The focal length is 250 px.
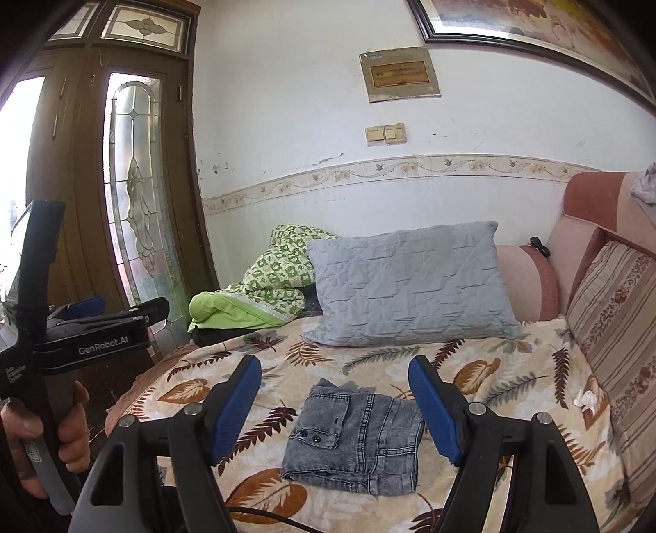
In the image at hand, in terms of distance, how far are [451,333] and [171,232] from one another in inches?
51.89

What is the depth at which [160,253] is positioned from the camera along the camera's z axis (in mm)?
1030

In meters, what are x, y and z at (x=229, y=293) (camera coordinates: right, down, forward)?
(-0.363, 0.014, 0.834)

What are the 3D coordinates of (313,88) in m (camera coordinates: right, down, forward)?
(-0.090, -0.962, 0.919)

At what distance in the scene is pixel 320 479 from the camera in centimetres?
31.1

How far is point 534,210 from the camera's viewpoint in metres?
0.79

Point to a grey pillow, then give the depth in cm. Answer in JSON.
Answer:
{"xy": [409, 286], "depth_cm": 71.8}

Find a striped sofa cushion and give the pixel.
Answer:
(615,327)

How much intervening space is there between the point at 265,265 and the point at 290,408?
1.848 ft

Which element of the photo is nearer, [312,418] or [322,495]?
[322,495]

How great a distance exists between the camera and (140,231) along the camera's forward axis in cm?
91.2

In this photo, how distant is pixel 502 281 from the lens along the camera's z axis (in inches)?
24.60

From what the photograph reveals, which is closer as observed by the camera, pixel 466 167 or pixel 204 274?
pixel 466 167

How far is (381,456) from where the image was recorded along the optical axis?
33.1 cm

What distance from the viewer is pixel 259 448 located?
1.330 ft

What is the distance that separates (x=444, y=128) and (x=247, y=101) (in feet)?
3.31

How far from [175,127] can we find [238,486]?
5.211 ft

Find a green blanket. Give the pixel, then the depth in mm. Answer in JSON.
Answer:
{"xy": [266, 286], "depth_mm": 878}

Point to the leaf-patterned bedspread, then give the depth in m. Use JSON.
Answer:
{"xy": [513, 385], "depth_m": 0.448}

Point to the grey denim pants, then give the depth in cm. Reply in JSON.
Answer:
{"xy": [357, 442], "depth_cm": 36.8}

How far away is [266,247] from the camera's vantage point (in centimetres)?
130.9
